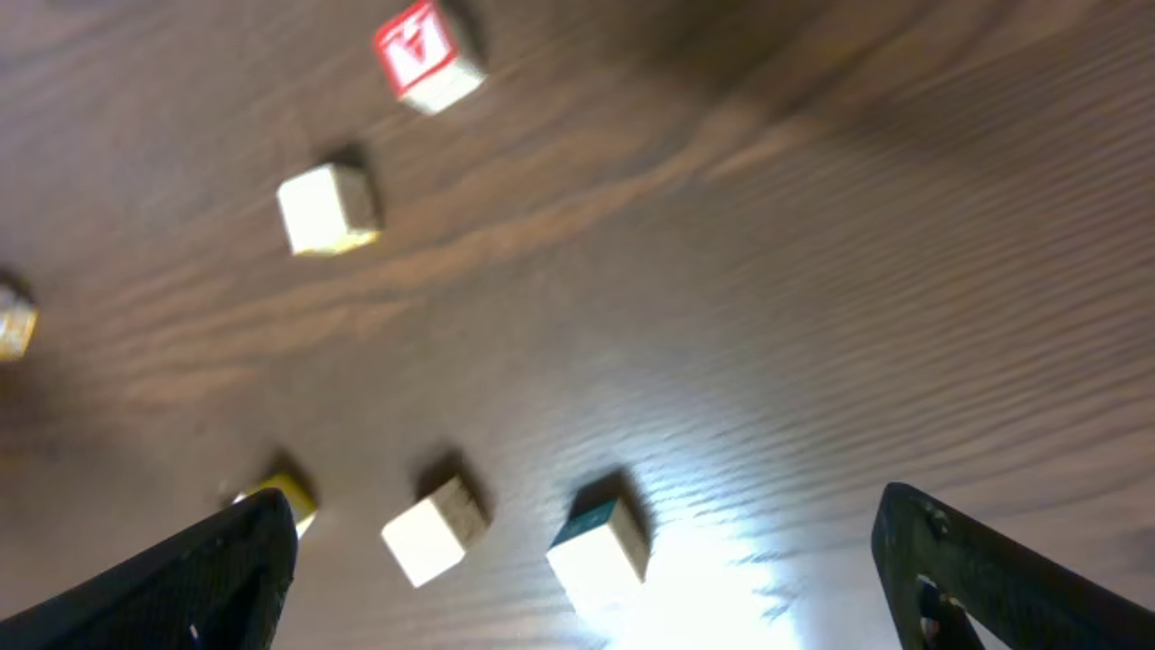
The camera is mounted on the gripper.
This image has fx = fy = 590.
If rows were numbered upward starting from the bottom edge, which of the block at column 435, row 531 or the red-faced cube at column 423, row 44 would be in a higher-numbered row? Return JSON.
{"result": "the red-faced cube"}

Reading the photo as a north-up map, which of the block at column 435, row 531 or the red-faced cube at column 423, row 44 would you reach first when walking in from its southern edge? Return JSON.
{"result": "the block"}

